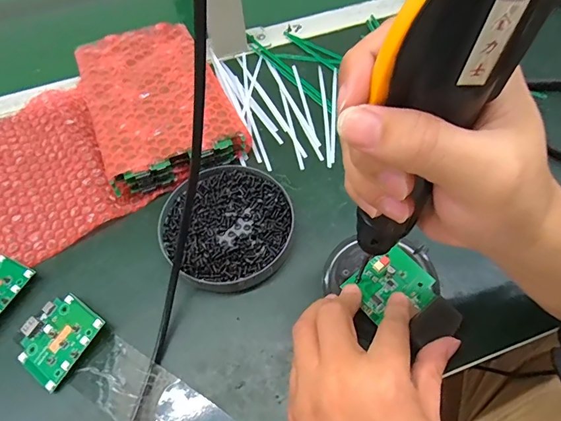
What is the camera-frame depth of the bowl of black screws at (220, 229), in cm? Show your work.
Edges: (157, 229), (294, 229)
Physical size across the view ≈ 11.9 cm
Size in the image = 294 - 157 = 137 px
Focal length ≈ 390 px
Distance from the camera = focal length × physical size / size in the image = 390 × 11.9 / 137 = 33.9 cm
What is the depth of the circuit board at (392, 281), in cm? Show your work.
Edges: (371, 258), (421, 311)
Physical size across the view ≈ 5.6 cm
Size in the image = √((421 - 371)² + (311 - 258)²) = 73 px
Distance from the camera = focal length × physical size / size in the image = 390 × 5.6 / 73 = 29.9 cm
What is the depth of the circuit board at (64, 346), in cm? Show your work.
Edges: (81, 301), (28, 372)
Physical size across the view ≈ 6.9 cm
Size in the image = √((81 - 28)² + (372 - 301)²) = 89 px
Distance from the camera = focal length × physical size / size in the image = 390 × 6.9 / 89 = 30.2 cm
